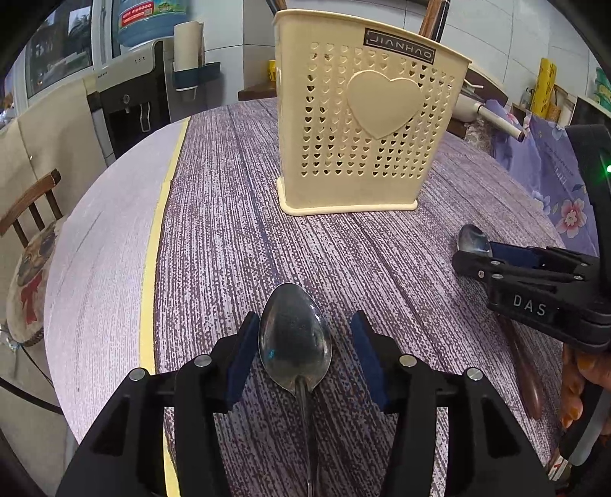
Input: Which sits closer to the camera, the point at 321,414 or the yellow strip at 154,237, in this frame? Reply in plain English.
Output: Between the point at 321,414 and the yellow strip at 154,237, the one closer to the camera is the point at 321,414.
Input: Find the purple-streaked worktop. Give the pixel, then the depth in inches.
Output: 237,245, 6.5 inches
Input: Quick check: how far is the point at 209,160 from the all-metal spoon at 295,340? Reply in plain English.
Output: As the crow flies, the point at 209,160 to the all-metal spoon at 295,340 is 9.6 inches.
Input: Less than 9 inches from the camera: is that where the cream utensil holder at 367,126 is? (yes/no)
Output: yes
